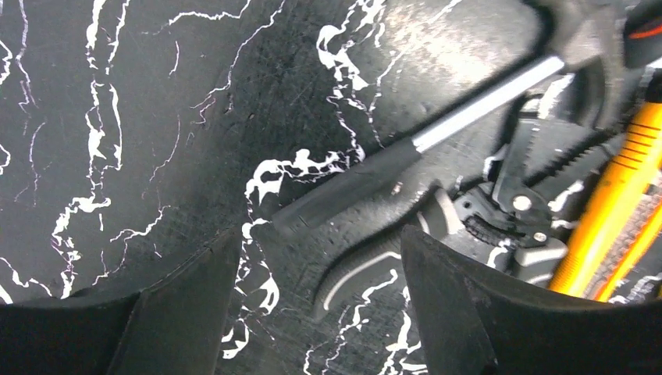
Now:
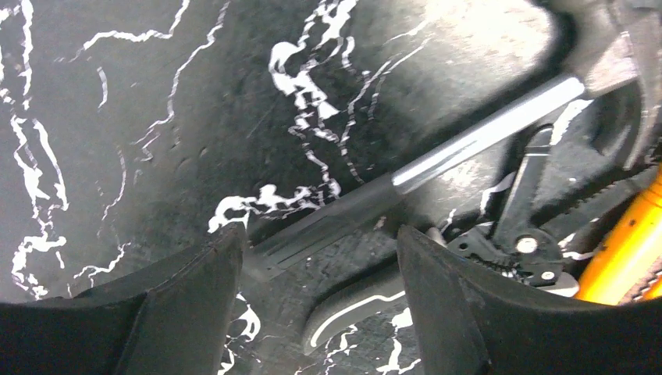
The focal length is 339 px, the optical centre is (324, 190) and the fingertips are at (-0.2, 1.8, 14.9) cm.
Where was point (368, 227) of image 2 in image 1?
[386, 190]
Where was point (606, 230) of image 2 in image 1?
[588, 193]
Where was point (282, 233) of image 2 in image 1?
[308, 196]
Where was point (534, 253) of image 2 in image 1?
[528, 212]
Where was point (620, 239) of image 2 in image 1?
[599, 202]
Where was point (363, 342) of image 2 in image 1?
[375, 316]
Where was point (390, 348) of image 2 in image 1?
[400, 323]
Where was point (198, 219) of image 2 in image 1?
[237, 182]
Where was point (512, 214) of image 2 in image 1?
[509, 173]
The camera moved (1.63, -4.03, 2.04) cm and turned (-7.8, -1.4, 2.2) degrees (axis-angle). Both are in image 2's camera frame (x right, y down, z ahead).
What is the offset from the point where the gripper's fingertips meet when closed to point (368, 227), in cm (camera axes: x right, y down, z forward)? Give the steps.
In image 1: (386, 190)
Lens distortion: small
With the camera's turn undone = (386, 190) rotated by (7.8, 1.4, -2.2) degrees = (394, 141)
Parallax in y = 141 - 227 = -86 px
Pixels from centre = 141 - 190 = -49 px
Depth = (focal length * move down - pixels from centre * move ahead) / parallax = (339 * (-4.03) - (-49) * 2.04) / (-86) = (-1366.17 - (-99.96)) / (-86) = -1266.21 / (-86) = 14.7 cm
Right of the camera = (x - centre x) * depth / focal length = (368 - 324) * 14.7 / 339 = 1.9 cm
Down from the camera = (y - centre y) * depth / focal length = (227 - 190) * 14.7 / 339 = 1.6 cm
From the fingertips = (right, down, depth) - fingertips = (1.9, 1.6, 14.7) - (-0.2, 1.8, 14.9) = (2.1, -0.2, -0.2) cm
Is that point where the fingertips would close? maybe
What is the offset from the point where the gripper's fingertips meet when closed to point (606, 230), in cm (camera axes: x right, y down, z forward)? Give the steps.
In image 1: (588, 193)
Lens distortion: small
With the camera's turn undone = (588, 193) rotated by (7.8, 1.4, -2.2) degrees = (603, 136)
Parallax in y = 136 - 230 = -94 px
Pixels from centre = 136 - 190 = -54 px
Depth = (focal length * move down - pixels from centre * move ahead) / parallax = (339 * (-4.03) - (-54) * 2.04) / (-94) = (-1366.17 - (-110.16)) / (-94) = -1256.01 / (-94) = 13.4 cm
Right of the camera: about 11.4 cm
Down from the camera: about 1.6 cm
From the fingertips = (right, down, depth) - fingertips = (11.4, 1.6, 13.4) - (-0.2, 1.8, 14.9) = (11.6, -0.2, -1.5) cm
Is that point where the fingertips would close? no
